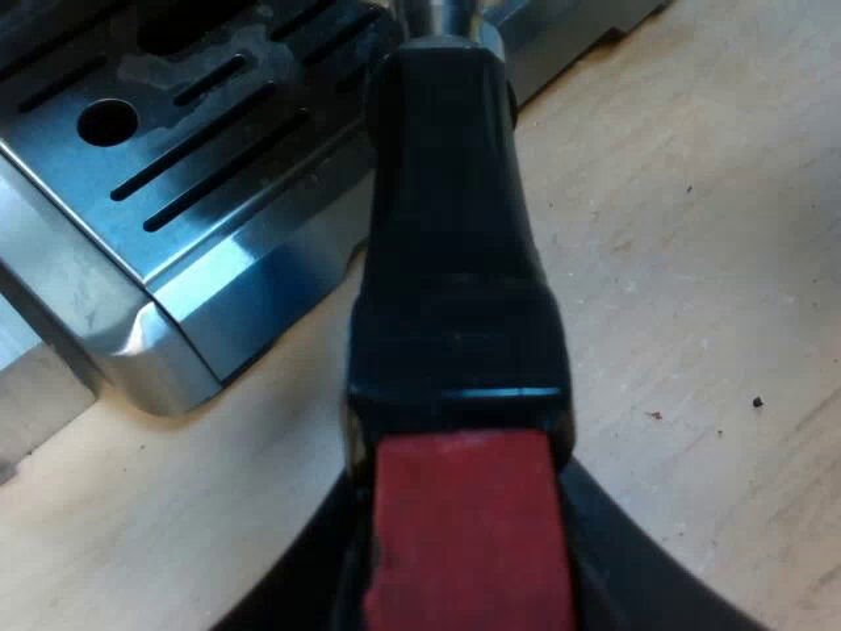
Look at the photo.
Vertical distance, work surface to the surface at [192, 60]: 56 mm.
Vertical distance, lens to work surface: 268 mm.
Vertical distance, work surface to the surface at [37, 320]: 41 mm.
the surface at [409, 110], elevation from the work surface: 174 mm.
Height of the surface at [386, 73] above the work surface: 168 mm.
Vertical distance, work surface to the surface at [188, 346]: 42 mm.
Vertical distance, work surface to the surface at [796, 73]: 0 mm.
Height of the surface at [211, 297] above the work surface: 51 mm.
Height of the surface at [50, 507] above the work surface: 0 mm.
